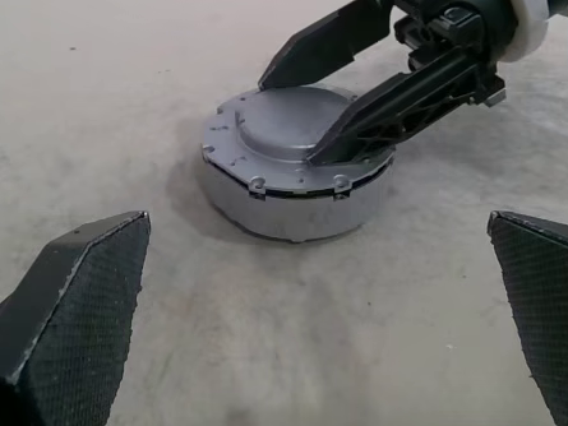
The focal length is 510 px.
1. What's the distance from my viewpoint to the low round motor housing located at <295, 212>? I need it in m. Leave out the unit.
0.206
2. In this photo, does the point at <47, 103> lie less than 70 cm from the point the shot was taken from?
Yes
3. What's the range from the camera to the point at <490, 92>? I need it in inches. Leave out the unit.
8.0
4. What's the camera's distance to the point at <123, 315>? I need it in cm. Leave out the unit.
8.9
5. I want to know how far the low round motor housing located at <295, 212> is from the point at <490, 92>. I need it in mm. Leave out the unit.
94
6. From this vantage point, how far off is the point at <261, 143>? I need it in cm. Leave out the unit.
21.2
